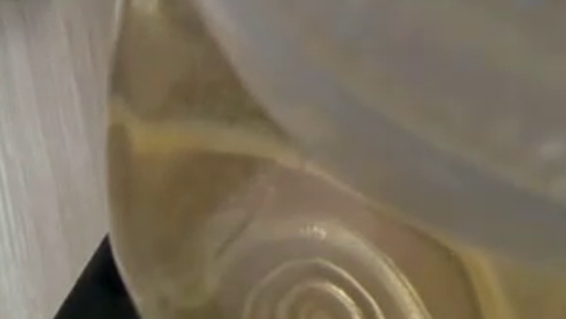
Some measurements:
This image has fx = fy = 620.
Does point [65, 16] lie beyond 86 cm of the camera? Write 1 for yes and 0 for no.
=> 0
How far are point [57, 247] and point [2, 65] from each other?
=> about 11.6 cm
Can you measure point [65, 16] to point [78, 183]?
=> about 11.0 cm
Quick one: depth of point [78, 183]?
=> about 41.5 cm
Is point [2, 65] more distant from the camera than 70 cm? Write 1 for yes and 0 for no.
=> 0
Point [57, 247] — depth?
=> about 40.1 cm
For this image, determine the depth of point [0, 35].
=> about 38.4 cm
